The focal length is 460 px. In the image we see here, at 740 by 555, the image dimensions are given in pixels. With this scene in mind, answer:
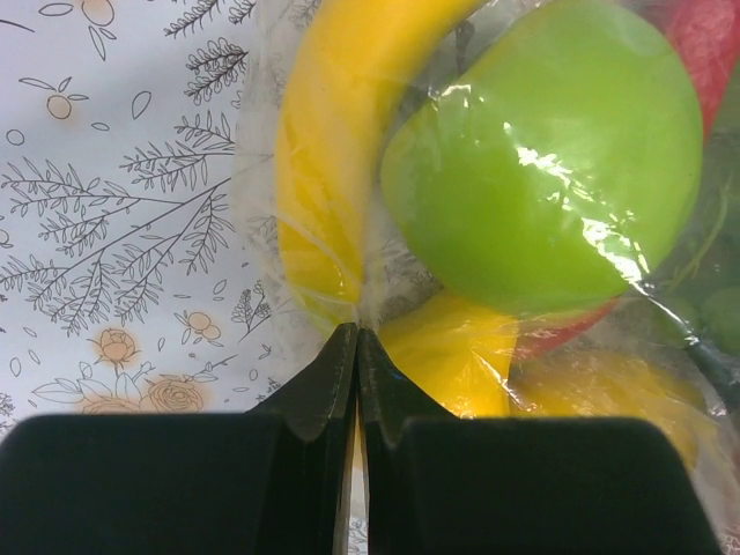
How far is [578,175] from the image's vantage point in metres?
0.114

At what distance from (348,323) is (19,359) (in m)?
0.179

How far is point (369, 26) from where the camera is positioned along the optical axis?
126 mm

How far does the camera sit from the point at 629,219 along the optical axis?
11.6 cm

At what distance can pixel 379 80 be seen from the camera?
0.130 m

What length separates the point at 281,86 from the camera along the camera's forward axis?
0.504ft

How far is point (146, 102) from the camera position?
0.157 meters

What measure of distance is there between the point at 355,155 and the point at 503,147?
45 millimetres

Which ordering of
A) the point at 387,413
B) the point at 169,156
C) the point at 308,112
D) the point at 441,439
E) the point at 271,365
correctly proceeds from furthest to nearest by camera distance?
the point at 271,365 > the point at 169,156 > the point at 308,112 > the point at 387,413 > the point at 441,439

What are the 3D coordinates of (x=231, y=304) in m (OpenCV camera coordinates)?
(-0.057, 0.010, 0.199)

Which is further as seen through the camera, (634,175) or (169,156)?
(169,156)

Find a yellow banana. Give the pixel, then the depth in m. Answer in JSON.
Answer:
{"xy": [330, 139], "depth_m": 0.139}

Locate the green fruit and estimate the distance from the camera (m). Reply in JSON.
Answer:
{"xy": [544, 162], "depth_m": 0.114}

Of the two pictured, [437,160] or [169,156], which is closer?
[437,160]

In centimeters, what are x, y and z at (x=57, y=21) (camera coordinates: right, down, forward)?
(-9.8, -8.4, 14.5)

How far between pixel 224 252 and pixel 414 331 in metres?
0.084

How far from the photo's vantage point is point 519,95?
113 mm

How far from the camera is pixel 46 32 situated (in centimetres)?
14.7

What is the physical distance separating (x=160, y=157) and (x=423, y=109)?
0.101 m
